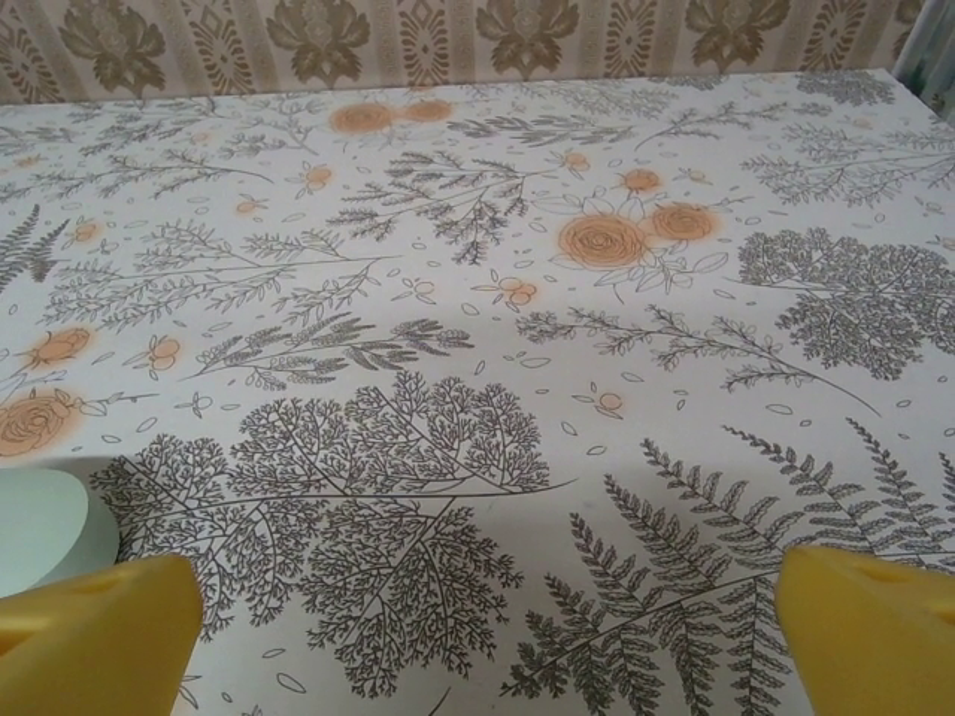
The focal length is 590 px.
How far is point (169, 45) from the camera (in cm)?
39.9
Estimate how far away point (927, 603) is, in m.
0.071
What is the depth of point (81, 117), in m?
0.371
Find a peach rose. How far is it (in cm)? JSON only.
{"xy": [599, 242], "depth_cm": 26.9}
